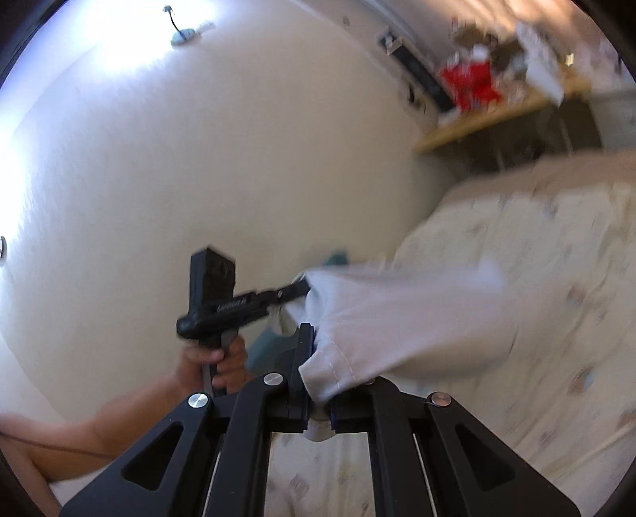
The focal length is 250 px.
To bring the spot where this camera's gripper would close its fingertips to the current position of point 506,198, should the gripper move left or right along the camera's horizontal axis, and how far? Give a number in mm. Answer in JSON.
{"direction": "right", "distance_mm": 563}

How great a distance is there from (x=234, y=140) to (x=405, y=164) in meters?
0.693

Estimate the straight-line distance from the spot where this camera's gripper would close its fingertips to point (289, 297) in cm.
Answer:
15.0

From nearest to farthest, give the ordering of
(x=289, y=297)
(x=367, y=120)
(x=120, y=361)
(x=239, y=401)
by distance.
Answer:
(x=239, y=401) → (x=289, y=297) → (x=120, y=361) → (x=367, y=120)

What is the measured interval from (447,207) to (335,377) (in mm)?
881

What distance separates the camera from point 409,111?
947 mm

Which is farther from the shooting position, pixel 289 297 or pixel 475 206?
pixel 475 206

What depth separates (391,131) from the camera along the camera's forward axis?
0.910m

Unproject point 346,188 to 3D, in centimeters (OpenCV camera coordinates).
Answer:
(10.5, -27.6, 84.1)

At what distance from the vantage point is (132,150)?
1.876ft

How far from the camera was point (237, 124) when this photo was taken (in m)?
0.692

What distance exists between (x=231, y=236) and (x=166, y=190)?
0.858ft

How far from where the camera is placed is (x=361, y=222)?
34.14 inches

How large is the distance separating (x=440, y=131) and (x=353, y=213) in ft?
1.927

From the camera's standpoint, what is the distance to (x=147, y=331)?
24.82 inches

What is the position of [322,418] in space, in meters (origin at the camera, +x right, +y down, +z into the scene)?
(0.002, 0.057, 0.079)

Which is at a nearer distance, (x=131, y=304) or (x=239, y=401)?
(x=239, y=401)

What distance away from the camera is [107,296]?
0.572 metres

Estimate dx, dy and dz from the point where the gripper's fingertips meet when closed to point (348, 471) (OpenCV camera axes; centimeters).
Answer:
(6.0, 36.2, 22.4)

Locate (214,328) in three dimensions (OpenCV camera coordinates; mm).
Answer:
(-116, 71, 258)

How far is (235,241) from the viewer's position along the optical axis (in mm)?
718

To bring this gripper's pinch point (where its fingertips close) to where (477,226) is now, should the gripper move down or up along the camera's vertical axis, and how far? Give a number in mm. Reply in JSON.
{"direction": "up", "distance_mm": 151}

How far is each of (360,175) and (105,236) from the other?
3.002ft

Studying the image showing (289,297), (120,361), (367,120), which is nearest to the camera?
(289,297)

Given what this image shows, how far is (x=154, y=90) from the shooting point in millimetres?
565

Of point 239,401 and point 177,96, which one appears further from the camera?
point 177,96

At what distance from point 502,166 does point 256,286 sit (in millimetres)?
1307
